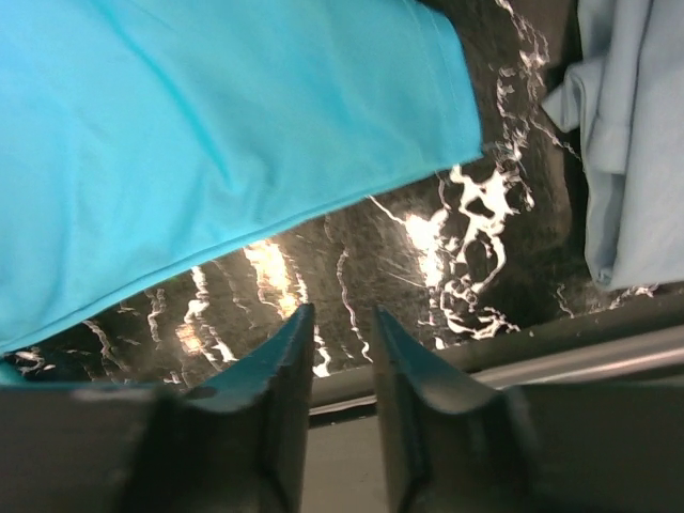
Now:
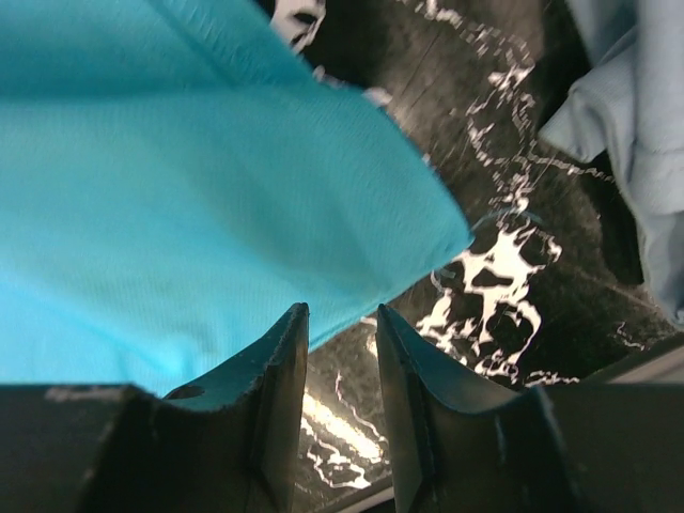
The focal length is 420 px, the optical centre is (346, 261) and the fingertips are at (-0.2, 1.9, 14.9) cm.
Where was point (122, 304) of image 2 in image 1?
[231, 115]
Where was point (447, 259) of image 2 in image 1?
[459, 160]
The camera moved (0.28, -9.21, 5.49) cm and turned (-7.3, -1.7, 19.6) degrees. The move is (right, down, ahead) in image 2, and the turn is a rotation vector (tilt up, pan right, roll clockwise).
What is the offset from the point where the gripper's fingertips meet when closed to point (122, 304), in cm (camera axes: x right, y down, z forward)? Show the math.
In image 1: (231, 115)
Lens distortion: small
With the camera's turn undone = (231, 115) rotated by (7.3, 1.7, -19.6) degrees = (186, 103)
Parallax in y = 103 − 304 = -201 px
Pixels from centre = 103 − 261 = -158 px
Depth = (focal length × move down − pixels from centre × move ahead) / parallax = (420 × (-9.21) − (-158) × 5.49) / (-201) = (-3868.2 − (-867.42)) / (-201) = -3000.78 / (-201) = 14.9 cm
Right of the camera = (x − centre x) × depth / focal length = (122 − 346) × 14.9 / 420 = -7.9 cm
Down from the camera = (y − centre y) × depth / focal length = (304 − 261) × 14.9 / 420 = 1.5 cm
Offset = (right, down, depth) − fingertips = (-7.9, 1.5, 14.9) − (-0.2, 1.9, 14.9) = (-7.7, -0.4, 0.0) cm
Between the fingers? no
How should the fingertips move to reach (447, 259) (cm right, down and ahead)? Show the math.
In image 1: (459, 160)
Lens distortion: small
With the camera's turn undone = (459, 160) rotated by (7.3, 1.7, -19.6) degrees = (426, 65)
Parallax in y = 65 − 259 = -194 px
Pixels from centre = 65 − 261 = -196 px
Depth = (focal length × move down − pixels from centre × move ahead) / parallax = (420 × (-9.21) − (-196) × 5.49) / (-194) = (-3868.2 − (-1076.04)) / (-194) = -2792.16 / (-194) = 14.4 cm
Right of the camera = (x − centre x) × depth / focal length = (447 − 346) × 14.4 / 420 = 3.5 cm
Down from the camera = (y − centre y) × depth / focal length = (259 − 261) × 14.4 / 420 = -0.1 cm
Offset = (right, down, depth) − fingertips = (3.5, -0.1, 14.4) − (-0.2, 1.9, 14.9) = (3.7, -2.0, -0.5) cm
Between the fingers? maybe
